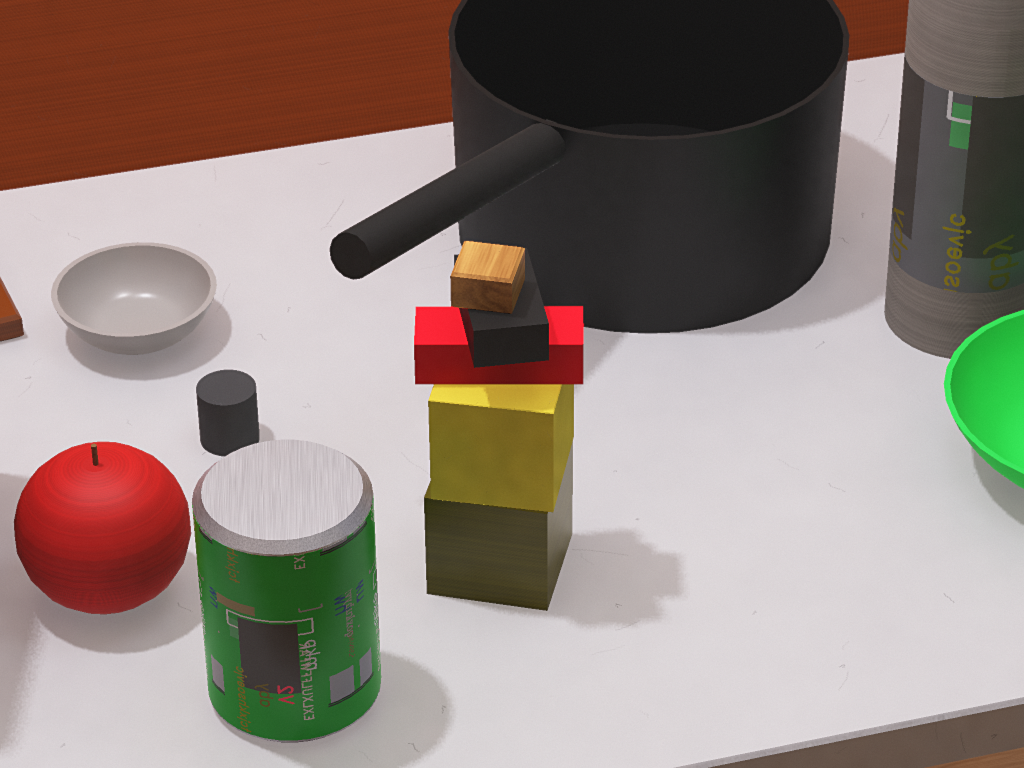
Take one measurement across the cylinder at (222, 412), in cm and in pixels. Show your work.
Physical size ≈ 2.8 cm
Edge pixels: (198, 415), (257, 410)
Size in the image = √((257 − 198)² + (415 − 410)²) = 59 px
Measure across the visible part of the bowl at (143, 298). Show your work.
Physical size ≈ 8.0 cm
Edge pixels: (51, 298), (213, 298)
Size in the image = 213 − 51 = 162 px
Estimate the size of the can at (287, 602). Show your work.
Physical size ≈ 12.7 cm
Edge pixels: (280, 440), (293, 742)
Size in the image = √((293 − 280)² + (742 − 440)²) = 302 px
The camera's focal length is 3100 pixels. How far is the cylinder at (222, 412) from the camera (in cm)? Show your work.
Distance from the camera = focal length × physical size ÷ size in the image = 3100 × 2.8 ÷ 59 = 147.1 cm
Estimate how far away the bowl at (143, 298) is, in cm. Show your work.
Distance from the camera = focal length × physical size ÷ size in the image = 3100 × 8.0 ÷ 162 = 153.1 cm
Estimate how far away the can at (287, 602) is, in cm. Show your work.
Distance from the camera = focal length × physical size ÷ size in the image = 3100 × 12.7 ÷ 302 = 130.4 cm
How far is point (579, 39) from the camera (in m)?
1.65
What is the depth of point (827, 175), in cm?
154.9
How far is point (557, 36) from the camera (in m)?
1.65
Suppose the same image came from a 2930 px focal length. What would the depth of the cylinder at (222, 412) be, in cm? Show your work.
Distance from the camera = focal length × physical size ÷ size in the image = 2930 × 2.8 ÷ 59 = 139.1 cm
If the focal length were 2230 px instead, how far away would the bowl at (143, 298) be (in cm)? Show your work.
Distance from the camera = focal length × physical size ÷ size in the image = 2230 × 8.0 ÷ 162 = 110.1 cm
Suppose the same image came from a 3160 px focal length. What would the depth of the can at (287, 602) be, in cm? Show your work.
Distance from the camera = focal length × physical size ÷ size in the image = 3160 × 12.7 ÷ 302 = 132.9 cm
